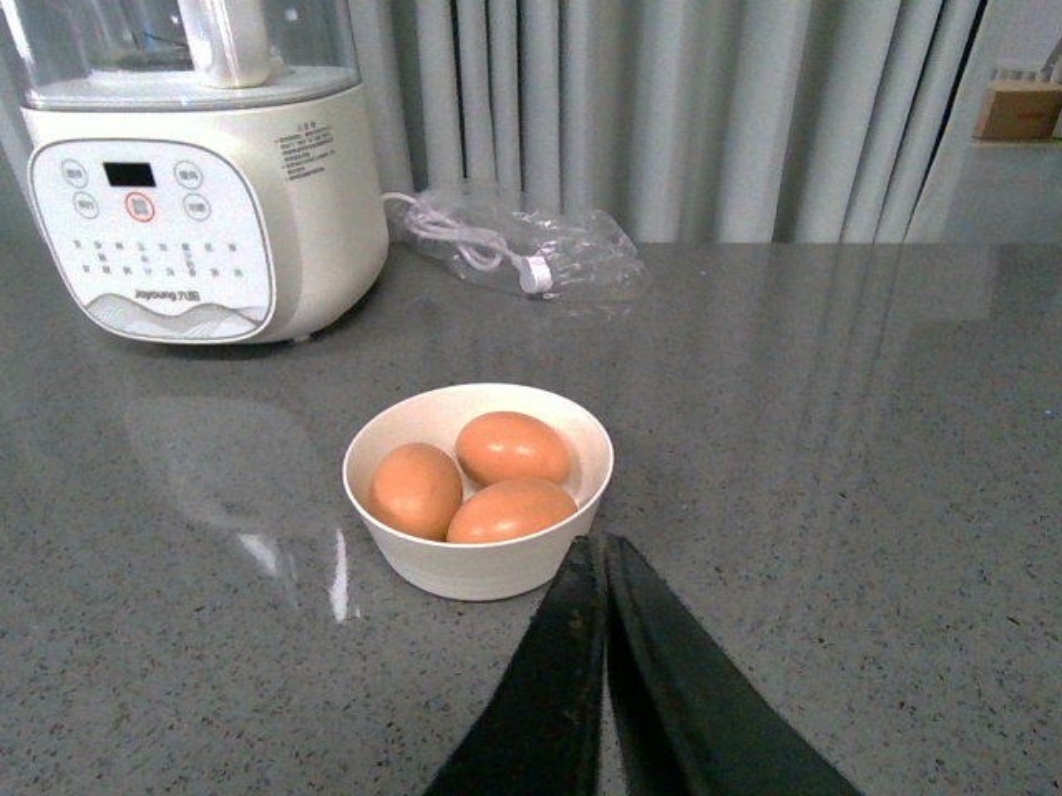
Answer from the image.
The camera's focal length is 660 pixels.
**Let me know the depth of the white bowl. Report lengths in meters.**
0.259 metres

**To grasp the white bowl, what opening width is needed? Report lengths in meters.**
0.109 metres

